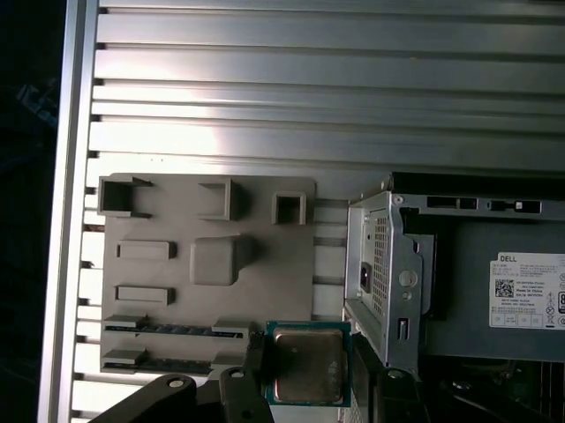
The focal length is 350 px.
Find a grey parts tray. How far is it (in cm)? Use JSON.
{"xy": [208, 255], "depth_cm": 21.8}
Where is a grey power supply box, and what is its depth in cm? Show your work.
Pixel: (460, 269)
Edge pixels: (455, 176), (455, 356)
Apparent size = 356 - 176 = 180 px
True size ≈ 10.2 cm
Depth = focal length * true size / apparent size = 350 * 10.2 / 180 = 19.8 cm
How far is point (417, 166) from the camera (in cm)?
35.5
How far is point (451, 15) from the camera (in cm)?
35.7
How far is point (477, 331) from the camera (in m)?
0.196
